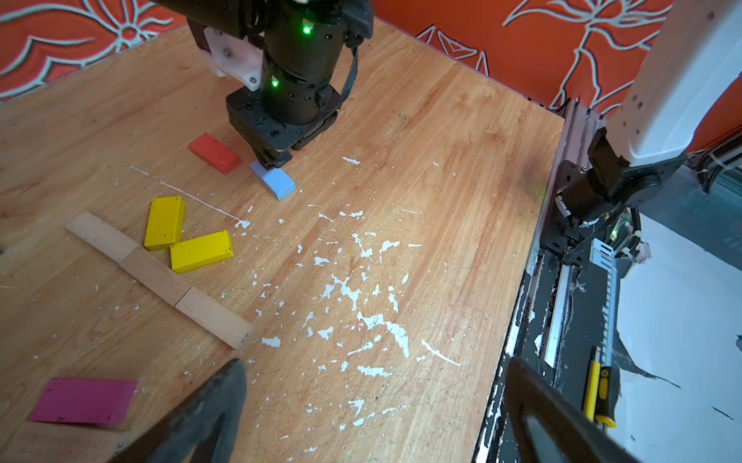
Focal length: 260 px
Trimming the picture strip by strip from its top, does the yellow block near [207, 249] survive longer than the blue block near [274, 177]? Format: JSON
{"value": "yes"}
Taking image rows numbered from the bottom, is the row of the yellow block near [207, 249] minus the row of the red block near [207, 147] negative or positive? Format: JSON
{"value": "negative"}
